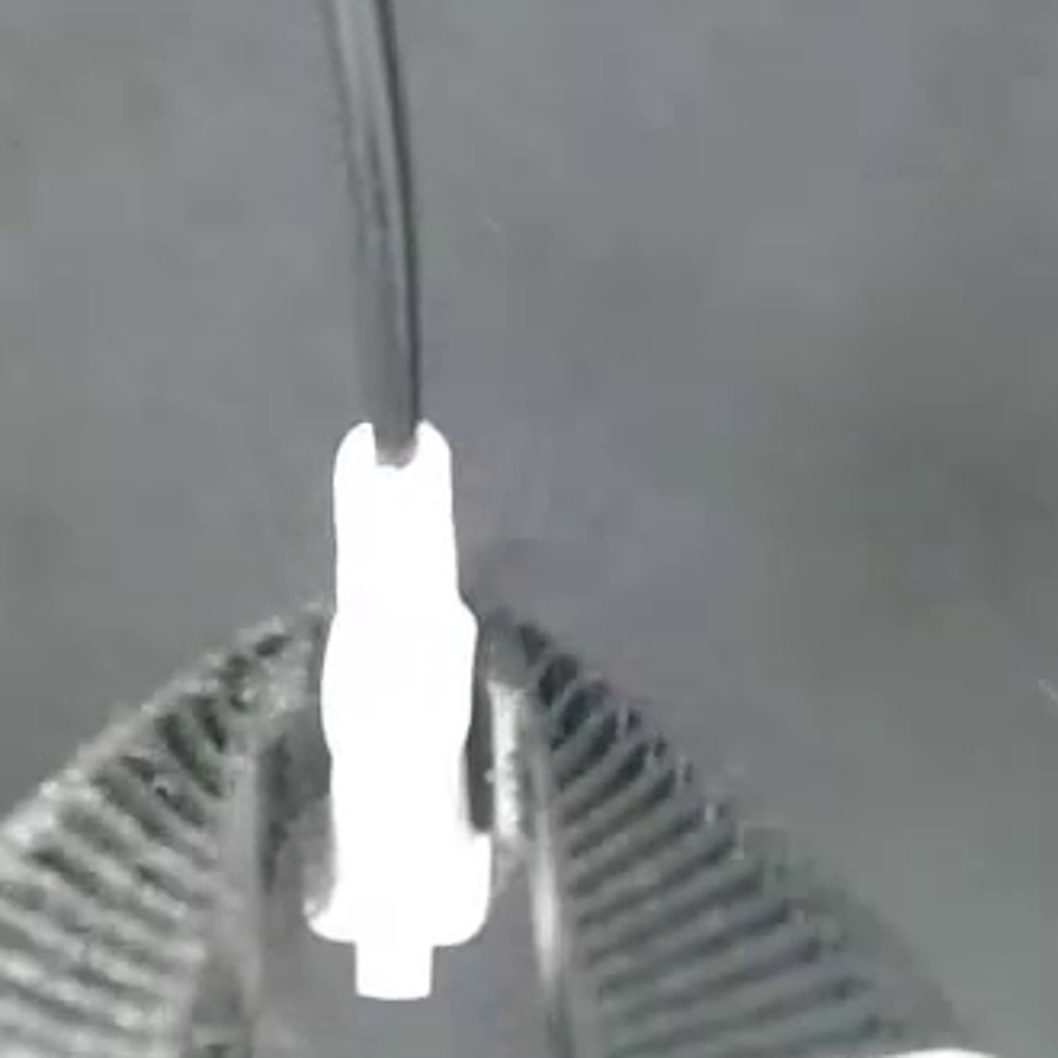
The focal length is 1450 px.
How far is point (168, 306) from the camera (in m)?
0.21
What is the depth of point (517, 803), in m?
0.11
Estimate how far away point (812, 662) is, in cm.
21.1
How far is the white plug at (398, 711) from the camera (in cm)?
11.8
